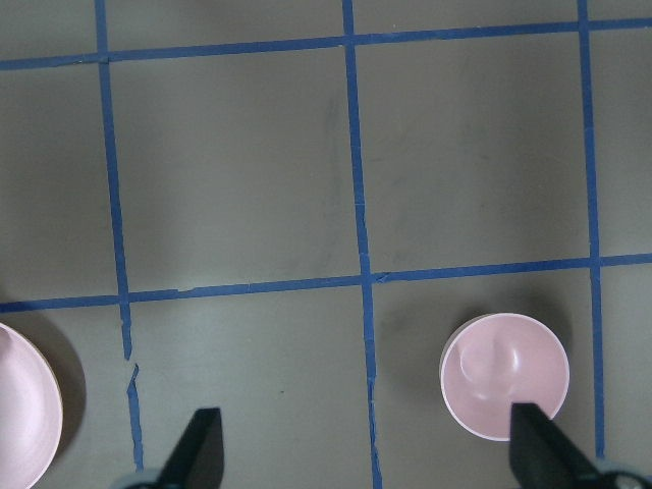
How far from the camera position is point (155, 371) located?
1.560ft

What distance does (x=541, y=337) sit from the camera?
1.466 feet

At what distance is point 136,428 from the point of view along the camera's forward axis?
1.569 ft

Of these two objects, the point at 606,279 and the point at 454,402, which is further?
the point at 606,279

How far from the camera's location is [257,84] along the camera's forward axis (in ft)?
1.515

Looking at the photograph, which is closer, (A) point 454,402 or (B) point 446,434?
(A) point 454,402

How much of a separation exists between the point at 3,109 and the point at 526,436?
0.526 metres

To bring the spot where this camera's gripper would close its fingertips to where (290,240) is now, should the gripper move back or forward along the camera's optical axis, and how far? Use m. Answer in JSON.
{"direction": "forward", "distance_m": 0.311}

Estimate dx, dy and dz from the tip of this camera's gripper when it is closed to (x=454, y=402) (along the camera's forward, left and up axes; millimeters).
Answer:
(292, -110, -92)

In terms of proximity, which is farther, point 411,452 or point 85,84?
point 411,452

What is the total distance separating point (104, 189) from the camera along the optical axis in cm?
46.4

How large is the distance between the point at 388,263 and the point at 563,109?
23.3cm

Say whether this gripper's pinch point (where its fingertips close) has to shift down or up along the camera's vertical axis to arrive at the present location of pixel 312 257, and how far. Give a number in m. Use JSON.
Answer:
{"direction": "up", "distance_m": 0.047}

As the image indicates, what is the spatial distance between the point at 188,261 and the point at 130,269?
0.058 m

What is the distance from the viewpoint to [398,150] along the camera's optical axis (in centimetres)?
46.9

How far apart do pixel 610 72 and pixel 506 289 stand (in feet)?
0.787

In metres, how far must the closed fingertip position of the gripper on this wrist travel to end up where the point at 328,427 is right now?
0.348

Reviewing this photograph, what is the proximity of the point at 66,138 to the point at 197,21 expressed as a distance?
17.0cm

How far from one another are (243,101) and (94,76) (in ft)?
0.480

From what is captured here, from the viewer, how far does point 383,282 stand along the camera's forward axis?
477 millimetres

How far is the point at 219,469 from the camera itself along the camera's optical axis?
0.466 feet

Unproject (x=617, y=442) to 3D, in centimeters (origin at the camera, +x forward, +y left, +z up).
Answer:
(49.4, -30.5, -20.7)

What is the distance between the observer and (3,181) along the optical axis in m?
0.460

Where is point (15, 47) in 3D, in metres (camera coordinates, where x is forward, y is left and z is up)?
(0.453, 0.301, 0.192)

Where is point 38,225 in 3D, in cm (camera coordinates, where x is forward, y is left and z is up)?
(46.4, 28.4, 2.0)
